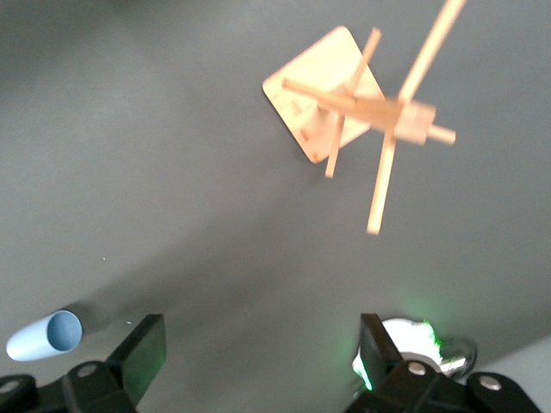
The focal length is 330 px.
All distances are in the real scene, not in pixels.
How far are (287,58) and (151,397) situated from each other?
76.9cm

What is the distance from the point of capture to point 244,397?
76.9cm

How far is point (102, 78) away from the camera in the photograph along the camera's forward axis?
20.73 inches

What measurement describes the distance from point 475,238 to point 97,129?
73.6 cm

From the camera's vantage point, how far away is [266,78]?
54.2 cm

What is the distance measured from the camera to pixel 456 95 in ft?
1.874

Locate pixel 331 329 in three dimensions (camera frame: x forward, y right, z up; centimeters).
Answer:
(72.0, 11.5, -26.3)

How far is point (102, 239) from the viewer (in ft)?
2.029

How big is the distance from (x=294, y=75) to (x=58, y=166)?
428mm

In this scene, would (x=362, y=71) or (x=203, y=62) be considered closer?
(x=362, y=71)

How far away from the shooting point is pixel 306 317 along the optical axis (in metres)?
0.705

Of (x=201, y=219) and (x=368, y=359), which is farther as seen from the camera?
(x=201, y=219)

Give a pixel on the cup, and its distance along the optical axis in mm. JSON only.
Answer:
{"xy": [43, 336], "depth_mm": 599}

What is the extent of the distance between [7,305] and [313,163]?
2.163ft

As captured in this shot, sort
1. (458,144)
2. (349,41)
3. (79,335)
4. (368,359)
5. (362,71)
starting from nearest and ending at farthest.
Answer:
1. (368,359)
2. (362,71)
3. (349,41)
4. (458,144)
5. (79,335)

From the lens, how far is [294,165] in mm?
594

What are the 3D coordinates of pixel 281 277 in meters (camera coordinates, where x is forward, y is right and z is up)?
(0.669, 0.006, -0.140)

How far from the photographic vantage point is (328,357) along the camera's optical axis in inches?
29.38
